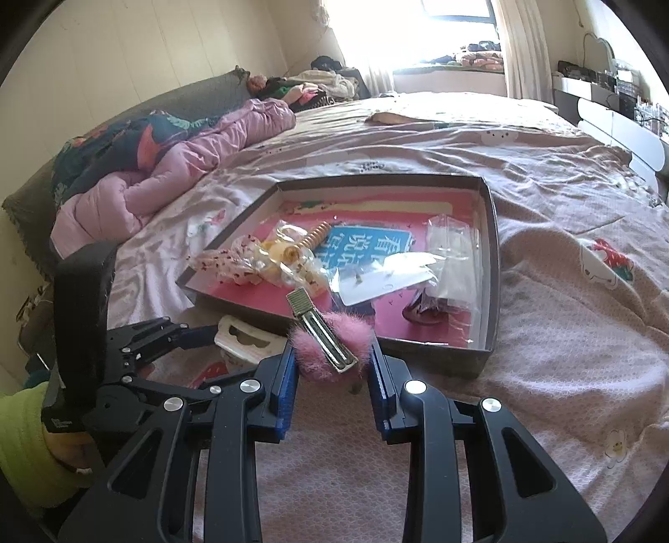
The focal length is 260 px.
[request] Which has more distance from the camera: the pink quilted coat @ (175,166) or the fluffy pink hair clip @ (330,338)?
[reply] The pink quilted coat
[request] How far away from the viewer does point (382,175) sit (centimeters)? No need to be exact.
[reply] 31 cm
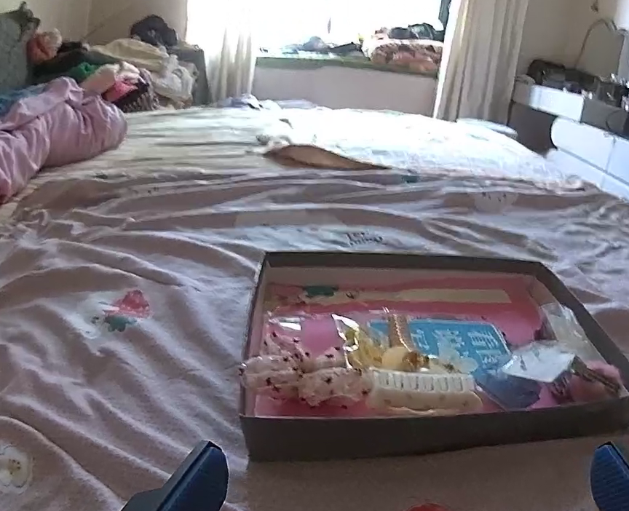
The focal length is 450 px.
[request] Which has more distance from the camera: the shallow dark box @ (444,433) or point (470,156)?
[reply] Point (470,156)
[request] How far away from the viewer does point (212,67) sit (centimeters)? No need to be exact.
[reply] 262 cm
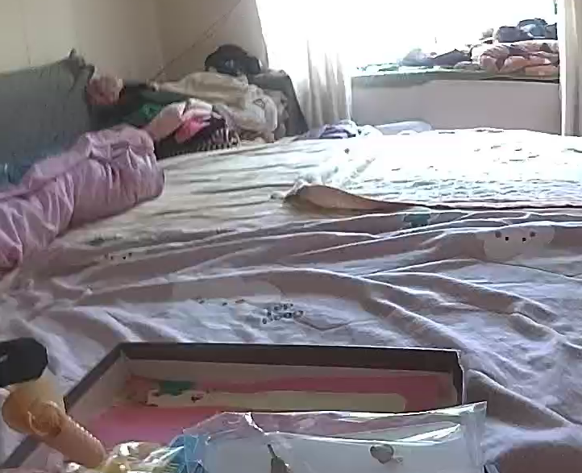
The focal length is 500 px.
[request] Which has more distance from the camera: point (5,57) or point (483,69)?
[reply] Point (483,69)
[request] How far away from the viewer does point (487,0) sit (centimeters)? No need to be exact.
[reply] 280 cm
